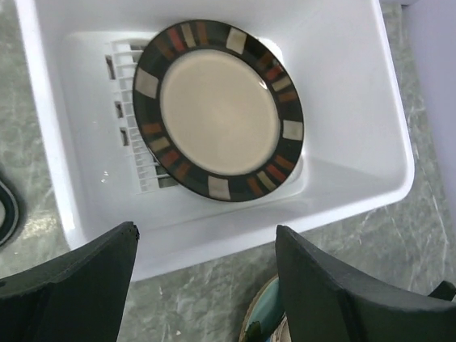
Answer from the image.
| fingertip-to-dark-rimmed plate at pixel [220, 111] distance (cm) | 26.6 |
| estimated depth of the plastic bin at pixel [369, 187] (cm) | 35.3 |
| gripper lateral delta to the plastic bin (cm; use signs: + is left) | -17.3 |
